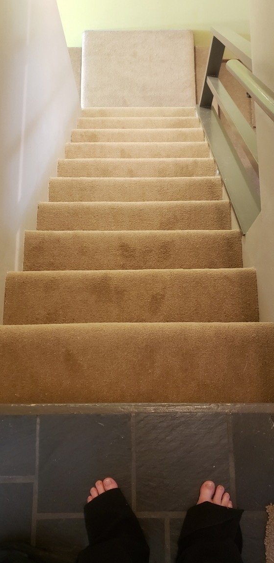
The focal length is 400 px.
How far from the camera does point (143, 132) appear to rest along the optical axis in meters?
2.87

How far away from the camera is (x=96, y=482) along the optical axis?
0.99 metres

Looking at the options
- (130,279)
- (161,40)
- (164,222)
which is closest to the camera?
(130,279)

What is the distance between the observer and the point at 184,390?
111 centimetres

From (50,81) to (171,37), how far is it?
93.5 inches

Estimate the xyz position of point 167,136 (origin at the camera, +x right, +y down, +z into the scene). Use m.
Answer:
(0.21, -1.03, 2.85)

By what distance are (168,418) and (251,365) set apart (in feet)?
0.99

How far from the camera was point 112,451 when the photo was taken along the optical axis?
39.8 inches

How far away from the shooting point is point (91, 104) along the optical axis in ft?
13.2

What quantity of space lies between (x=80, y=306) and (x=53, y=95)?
159 cm

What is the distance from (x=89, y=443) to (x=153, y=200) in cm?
140

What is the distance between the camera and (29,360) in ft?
3.80

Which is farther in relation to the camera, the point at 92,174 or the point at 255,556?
the point at 92,174

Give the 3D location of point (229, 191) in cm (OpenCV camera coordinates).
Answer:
(43, -42, 186)

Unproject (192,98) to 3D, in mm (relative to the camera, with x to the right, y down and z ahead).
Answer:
(562, -1850, 4044)

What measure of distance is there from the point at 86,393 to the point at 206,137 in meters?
2.03

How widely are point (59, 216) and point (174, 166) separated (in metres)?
0.82

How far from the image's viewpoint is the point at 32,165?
6.27ft

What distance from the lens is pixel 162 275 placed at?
1.43 meters

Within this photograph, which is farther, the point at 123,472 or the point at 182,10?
the point at 182,10

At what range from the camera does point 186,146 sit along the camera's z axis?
2.60 m

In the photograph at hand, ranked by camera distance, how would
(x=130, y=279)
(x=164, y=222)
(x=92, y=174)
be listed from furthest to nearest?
(x=92, y=174)
(x=164, y=222)
(x=130, y=279)

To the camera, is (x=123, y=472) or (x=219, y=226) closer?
(x=123, y=472)
